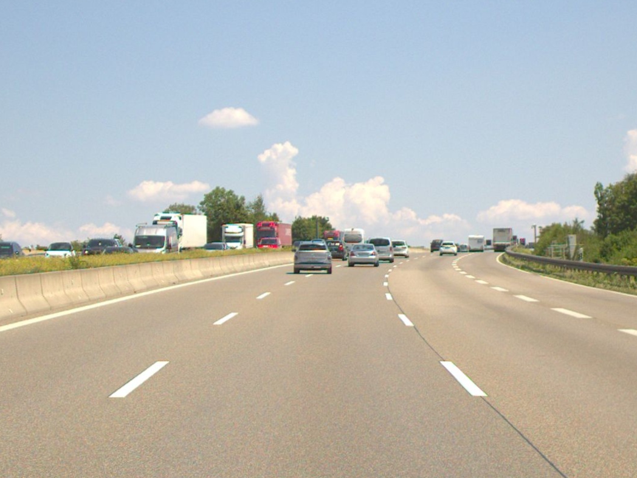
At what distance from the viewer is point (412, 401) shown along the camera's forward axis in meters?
19.8

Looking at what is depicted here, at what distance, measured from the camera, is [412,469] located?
14.0 m

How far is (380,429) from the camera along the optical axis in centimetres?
1701

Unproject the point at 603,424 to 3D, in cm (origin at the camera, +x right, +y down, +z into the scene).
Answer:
(239, 155, 1750)

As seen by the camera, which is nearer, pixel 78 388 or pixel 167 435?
pixel 167 435

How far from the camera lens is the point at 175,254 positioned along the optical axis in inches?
2916

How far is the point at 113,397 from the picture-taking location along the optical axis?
20.1m

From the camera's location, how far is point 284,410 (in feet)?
61.6

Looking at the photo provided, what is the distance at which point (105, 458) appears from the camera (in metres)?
14.5

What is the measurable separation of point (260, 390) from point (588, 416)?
13.3 feet

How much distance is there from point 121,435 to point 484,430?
2935 millimetres

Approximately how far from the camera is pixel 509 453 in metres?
15.1

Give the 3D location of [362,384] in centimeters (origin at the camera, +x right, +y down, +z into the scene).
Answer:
(47, 153, 2208)

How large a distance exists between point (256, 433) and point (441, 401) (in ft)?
12.0

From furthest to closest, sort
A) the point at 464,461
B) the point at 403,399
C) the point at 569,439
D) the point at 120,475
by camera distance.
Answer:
1. the point at 403,399
2. the point at 569,439
3. the point at 464,461
4. the point at 120,475

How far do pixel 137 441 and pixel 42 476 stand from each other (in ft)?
7.28

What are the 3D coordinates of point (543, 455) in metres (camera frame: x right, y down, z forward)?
(1.62, 1.55, 14.94)

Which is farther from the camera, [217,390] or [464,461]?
[217,390]

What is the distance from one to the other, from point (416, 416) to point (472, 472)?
427 cm

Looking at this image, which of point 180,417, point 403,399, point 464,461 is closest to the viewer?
point 464,461

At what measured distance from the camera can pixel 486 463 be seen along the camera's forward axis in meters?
14.3

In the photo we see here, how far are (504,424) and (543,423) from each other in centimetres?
42

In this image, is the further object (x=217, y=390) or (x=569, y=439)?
(x=217, y=390)
